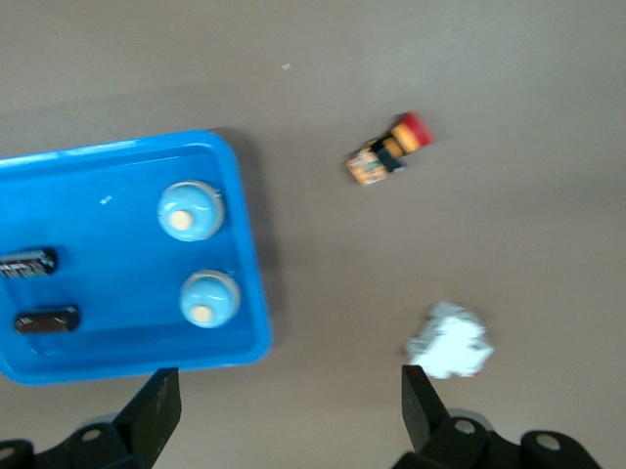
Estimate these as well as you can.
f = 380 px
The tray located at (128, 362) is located three hundred seventy-five millimetres from the end effector's fingertips.
